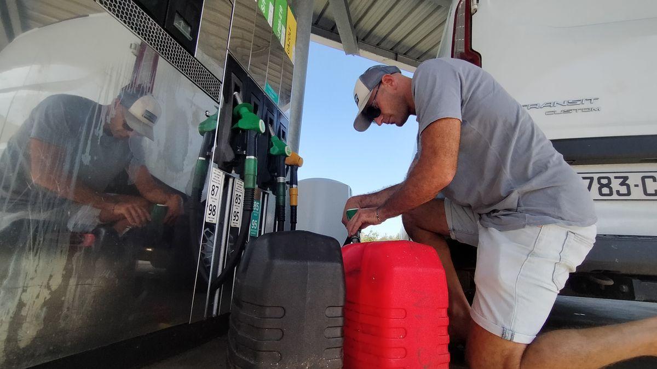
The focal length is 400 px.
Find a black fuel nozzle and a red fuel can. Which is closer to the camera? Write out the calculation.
Black fuel nozzle: pixel (280, 178), depth: about 162.7 cm
Red fuel can: pixel (395, 306), depth: about 94.0 cm
Compare the depths: 94.0 < 162.7
Answer: red fuel can
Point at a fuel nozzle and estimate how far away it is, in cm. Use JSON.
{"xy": [252, 134], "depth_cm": 139.5}
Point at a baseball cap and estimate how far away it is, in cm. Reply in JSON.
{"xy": [367, 92], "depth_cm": 145.5}
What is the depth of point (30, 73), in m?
0.851
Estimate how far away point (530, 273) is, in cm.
113.2
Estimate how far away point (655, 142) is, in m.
1.209
